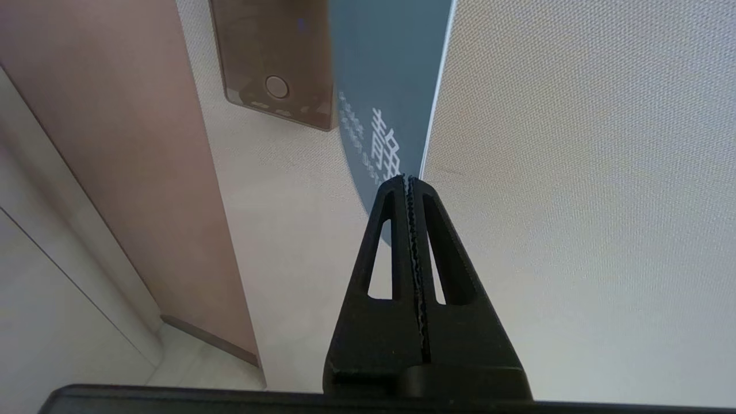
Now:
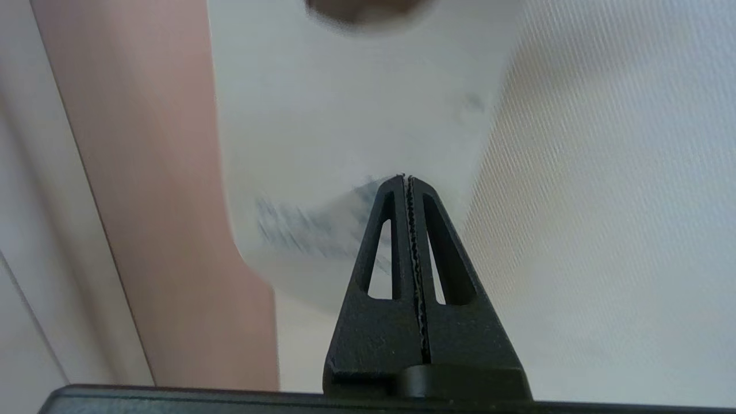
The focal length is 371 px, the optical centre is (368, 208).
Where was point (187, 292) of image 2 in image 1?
[129, 160]
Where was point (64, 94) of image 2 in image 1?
out of view
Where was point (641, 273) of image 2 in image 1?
[490, 114]
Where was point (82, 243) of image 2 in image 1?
[0, 116]
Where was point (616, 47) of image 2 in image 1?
out of view
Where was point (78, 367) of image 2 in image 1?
[39, 235]
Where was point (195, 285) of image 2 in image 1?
[136, 153]
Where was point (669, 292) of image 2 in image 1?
[507, 127]
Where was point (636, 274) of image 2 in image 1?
[486, 114]
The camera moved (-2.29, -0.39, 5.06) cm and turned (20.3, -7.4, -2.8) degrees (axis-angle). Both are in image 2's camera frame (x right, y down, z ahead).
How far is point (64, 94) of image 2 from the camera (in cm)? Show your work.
Same point in image 1: out of view, so can't triangulate
Depth: about 40.7 cm
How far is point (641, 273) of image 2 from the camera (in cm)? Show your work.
Same point in image 1: (490, 114)
Lens distortion: small
Without the rotation = (490, 114) rotated by (-20.3, 7.4, 2.8) degrees = (544, 254)
Disparity in x = 544 - 641 = -97 px
Pixels from centre = 544 - 368 = 176 px
Depth = (focal length * move right - pixels from centre * move ahead) / disparity = (371 * (-2.29) - 176 * 5.06) / (-97) = (-849.59 - 890.56) / (-97) = -1740.15 / (-97) = 17.9 cm
